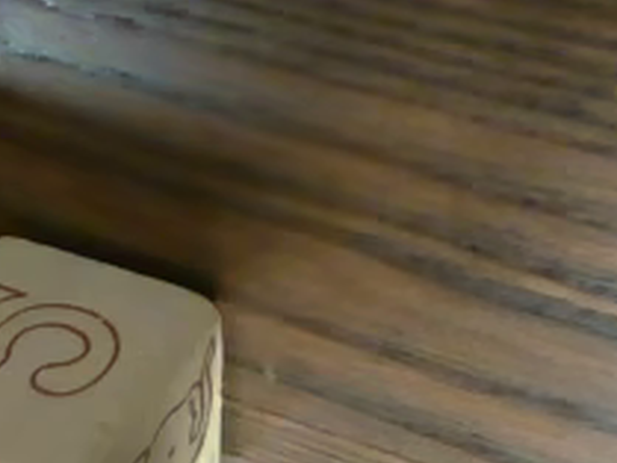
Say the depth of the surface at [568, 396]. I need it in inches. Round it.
4
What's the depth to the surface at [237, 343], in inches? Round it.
4
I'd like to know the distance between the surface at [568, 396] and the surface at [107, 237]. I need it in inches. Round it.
2
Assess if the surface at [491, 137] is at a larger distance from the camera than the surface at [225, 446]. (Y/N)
N.
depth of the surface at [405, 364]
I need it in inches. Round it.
4
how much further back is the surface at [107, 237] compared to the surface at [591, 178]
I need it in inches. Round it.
1
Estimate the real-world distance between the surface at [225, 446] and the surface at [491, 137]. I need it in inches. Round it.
2
